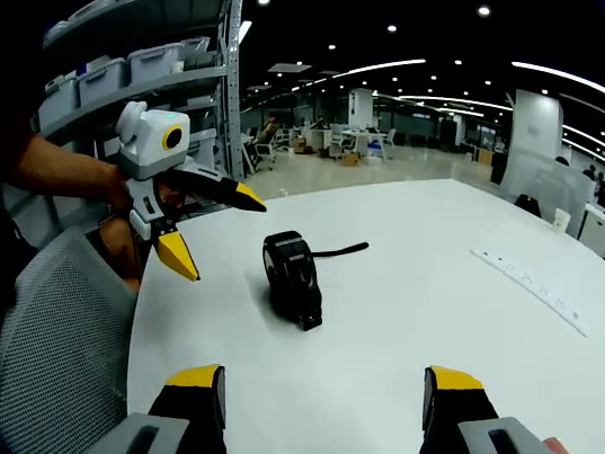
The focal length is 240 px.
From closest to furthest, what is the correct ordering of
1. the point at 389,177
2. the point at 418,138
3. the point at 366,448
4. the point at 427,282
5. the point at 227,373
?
the point at 366,448 < the point at 227,373 < the point at 427,282 < the point at 389,177 < the point at 418,138

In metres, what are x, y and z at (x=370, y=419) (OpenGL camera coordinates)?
(0.053, -0.159, -0.144)

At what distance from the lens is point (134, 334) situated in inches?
9.16

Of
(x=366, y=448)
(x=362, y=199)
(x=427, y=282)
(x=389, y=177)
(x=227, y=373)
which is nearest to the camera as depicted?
(x=366, y=448)

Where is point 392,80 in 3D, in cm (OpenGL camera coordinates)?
(210.7, 374.2, -484.1)

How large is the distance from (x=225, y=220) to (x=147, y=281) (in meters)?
0.243

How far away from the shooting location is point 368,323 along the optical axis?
24.7 centimetres

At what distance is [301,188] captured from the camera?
3.230 meters

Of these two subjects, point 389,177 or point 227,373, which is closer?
point 227,373

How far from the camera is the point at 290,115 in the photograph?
5.621 metres

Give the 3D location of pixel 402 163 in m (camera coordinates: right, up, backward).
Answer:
(2.005, 1.334, -4.451)

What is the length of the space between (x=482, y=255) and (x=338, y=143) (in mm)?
4700

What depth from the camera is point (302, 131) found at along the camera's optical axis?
5.395 m

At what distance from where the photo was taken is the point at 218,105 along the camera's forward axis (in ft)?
4.247

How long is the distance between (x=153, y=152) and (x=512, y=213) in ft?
3.039

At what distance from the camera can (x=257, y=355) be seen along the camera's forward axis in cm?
21.5

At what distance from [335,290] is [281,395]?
0.162 metres

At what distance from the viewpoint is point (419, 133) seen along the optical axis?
507.1 cm

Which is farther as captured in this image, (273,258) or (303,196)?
(303,196)

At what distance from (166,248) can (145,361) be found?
14.2cm

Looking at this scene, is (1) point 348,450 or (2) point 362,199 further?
(2) point 362,199

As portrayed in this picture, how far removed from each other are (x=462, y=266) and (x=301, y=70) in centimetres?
582.8

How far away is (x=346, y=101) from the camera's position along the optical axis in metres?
5.512
